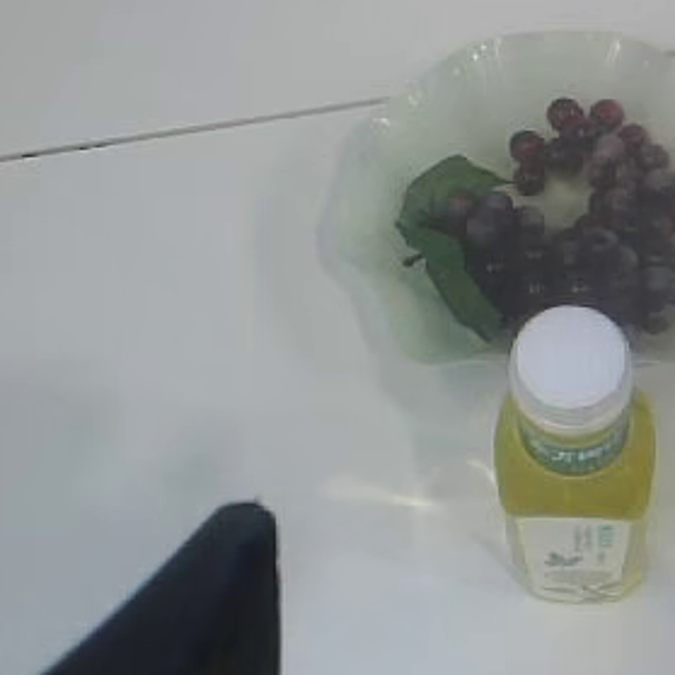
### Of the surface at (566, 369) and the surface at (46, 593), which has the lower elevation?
the surface at (46, 593)

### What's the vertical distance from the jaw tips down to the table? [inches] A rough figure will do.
17 inches

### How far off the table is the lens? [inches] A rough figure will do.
22 inches

